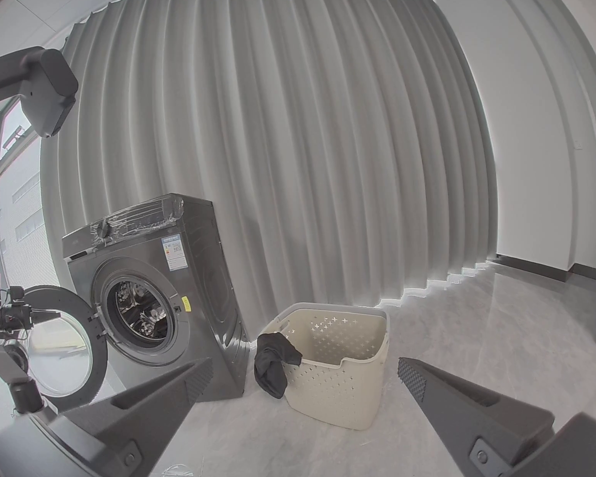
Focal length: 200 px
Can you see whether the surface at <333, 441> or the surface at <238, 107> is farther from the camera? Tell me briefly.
I'd go with the surface at <238, 107>.

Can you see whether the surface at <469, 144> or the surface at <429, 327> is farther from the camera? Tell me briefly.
I'd go with the surface at <469, 144>.

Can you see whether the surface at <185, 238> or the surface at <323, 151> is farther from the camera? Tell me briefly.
I'd go with the surface at <323, 151>.

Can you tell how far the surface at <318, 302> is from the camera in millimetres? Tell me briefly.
Roughly 1128 mm from the viewpoint.

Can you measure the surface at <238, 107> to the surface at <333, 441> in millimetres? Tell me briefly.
Close to 1456 mm.

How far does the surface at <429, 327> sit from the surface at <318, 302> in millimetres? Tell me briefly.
Looks like 648 mm.

